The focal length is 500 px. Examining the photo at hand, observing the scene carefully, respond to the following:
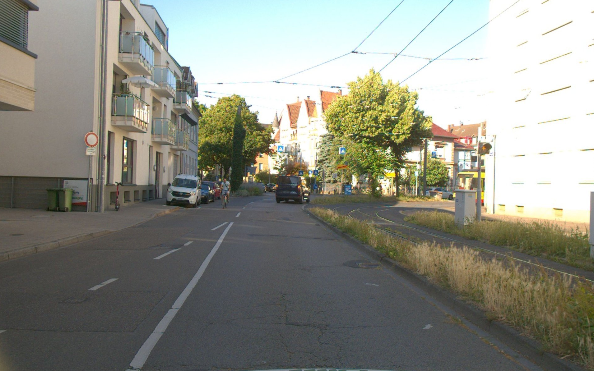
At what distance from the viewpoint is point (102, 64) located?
856 inches

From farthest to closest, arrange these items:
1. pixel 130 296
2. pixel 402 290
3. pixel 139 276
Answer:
pixel 139 276 > pixel 402 290 > pixel 130 296

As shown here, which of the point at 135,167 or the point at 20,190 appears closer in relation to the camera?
the point at 20,190

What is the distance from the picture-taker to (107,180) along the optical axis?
23183mm

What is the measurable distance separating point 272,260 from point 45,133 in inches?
630

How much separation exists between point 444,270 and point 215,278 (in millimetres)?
3642

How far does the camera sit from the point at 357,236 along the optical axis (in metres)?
13.8

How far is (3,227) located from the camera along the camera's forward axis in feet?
46.8

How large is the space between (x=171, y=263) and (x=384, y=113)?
38773 mm

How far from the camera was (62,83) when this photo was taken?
21.6 meters

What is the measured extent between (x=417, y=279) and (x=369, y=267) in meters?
1.86

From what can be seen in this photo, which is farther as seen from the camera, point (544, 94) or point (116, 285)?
point (544, 94)

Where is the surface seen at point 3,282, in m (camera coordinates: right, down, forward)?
(-4.62, 1.46, 7.96)

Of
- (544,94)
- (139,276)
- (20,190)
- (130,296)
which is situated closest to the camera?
(130,296)

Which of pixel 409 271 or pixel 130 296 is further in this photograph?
pixel 409 271

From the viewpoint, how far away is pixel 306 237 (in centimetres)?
1513

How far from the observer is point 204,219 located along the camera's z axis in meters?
20.6

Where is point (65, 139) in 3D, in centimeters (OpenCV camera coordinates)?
(-981, -184, 2139)

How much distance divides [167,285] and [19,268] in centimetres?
330

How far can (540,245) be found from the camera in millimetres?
11997

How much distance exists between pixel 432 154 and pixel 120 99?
1947 inches

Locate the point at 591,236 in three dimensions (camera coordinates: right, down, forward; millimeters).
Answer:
(6299, 1051, 10666)

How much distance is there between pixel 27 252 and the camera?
1073 centimetres
